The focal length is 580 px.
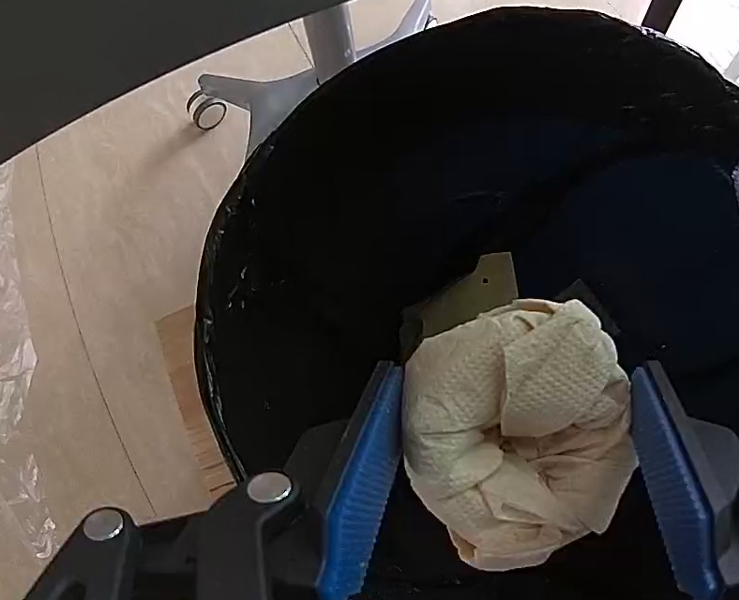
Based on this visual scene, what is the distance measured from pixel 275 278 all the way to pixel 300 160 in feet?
0.143

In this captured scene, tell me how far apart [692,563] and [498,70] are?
187 mm

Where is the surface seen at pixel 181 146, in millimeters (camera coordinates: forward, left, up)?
(981, 351, 263)

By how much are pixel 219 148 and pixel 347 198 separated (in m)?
0.821

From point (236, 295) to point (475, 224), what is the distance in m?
0.141

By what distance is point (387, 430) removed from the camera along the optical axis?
10.4 cm

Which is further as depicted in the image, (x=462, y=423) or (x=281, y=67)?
(x=281, y=67)

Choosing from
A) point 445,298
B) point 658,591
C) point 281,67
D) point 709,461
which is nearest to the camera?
point 709,461

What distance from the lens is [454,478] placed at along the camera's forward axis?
10.5cm

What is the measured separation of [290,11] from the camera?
81mm

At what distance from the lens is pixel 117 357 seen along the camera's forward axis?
0.900m

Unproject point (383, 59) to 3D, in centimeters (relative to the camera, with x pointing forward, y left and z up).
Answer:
(18.8, -0.2, 8.3)

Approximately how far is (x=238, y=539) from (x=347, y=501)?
0.059 ft

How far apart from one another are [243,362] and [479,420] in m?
0.101

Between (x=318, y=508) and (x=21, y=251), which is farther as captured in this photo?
(x=21, y=251)

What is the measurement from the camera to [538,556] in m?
0.107

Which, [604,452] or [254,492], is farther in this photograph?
[604,452]

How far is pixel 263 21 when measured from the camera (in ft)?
0.266

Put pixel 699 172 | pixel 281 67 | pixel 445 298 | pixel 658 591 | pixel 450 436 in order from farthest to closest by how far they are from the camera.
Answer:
pixel 281 67, pixel 445 298, pixel 699 172, pixel 658 591, pixel 450 436

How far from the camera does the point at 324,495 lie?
0.272 feet

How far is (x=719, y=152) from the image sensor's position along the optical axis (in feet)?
0.634

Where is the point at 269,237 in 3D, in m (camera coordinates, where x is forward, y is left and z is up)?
(0.199, 0.035, 0.021)

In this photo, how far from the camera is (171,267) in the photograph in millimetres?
929
